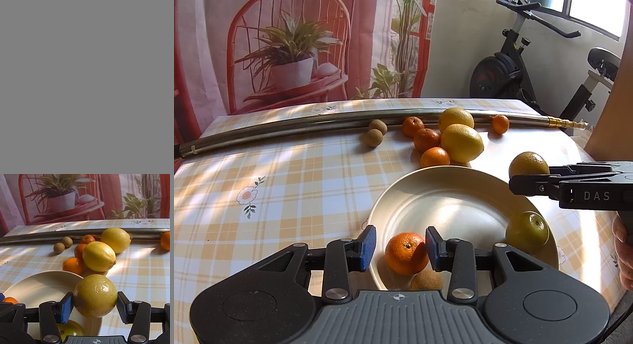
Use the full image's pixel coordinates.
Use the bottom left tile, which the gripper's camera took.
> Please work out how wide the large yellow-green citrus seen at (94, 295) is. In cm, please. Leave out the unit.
4.0
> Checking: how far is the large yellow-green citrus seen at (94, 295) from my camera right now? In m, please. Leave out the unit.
0.121
